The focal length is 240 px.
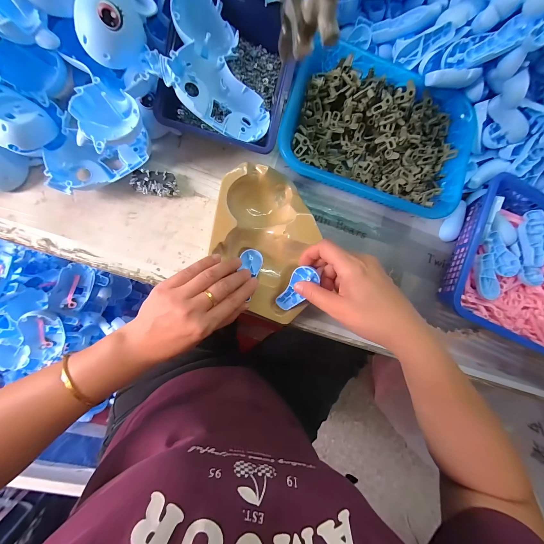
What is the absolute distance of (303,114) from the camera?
0.326m

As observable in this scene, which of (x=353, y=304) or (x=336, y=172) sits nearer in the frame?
(x=353, y=304)

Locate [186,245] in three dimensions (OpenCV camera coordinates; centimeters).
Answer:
(-11.7, -3.6, 32.8)

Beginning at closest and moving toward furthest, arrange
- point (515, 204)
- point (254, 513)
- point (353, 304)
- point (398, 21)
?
1. point (254, 513)
2. point (353, 304)
3. point (398, 21)
4. point (515, 204)

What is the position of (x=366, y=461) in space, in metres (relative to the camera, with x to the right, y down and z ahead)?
(0.420, 0.841, 1.061)

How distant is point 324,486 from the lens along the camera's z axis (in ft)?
0.645

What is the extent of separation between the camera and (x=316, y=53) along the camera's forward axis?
0.342 m

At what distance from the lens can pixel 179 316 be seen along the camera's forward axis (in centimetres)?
22.8

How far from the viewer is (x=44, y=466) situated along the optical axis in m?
0.544

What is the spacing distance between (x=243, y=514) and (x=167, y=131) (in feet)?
1.342

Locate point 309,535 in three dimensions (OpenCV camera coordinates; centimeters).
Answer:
(2.6, 18.3, 16.6)

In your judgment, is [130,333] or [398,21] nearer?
[130,333]

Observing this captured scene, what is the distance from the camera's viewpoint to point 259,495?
6.84 inches

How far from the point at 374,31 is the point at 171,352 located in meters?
0.487

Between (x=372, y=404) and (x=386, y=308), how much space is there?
108.8cm

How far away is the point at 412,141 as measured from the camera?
0.333 metres

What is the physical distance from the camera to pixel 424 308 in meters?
0.370

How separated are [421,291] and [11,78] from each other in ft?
1.975

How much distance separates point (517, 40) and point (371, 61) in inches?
6.30

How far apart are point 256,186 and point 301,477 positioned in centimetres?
30.2

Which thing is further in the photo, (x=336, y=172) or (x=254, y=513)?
(x=336, y=172)

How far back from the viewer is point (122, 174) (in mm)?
301

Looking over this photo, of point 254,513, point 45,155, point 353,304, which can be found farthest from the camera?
point 45,155
